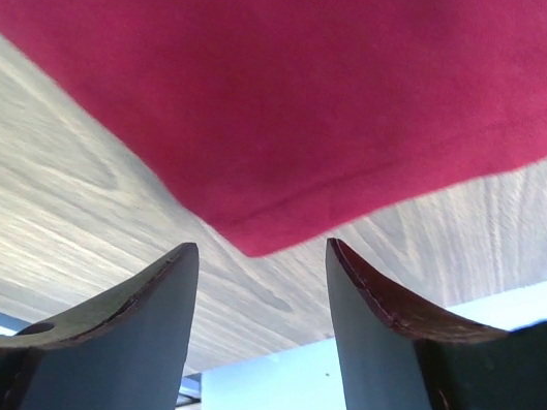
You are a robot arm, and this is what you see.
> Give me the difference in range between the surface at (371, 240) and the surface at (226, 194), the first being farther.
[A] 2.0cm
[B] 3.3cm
[B] 3.3cm
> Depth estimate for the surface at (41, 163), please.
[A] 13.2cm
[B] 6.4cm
[A] 13.2cm
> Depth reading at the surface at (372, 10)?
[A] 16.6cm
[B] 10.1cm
[B] 10.1cm
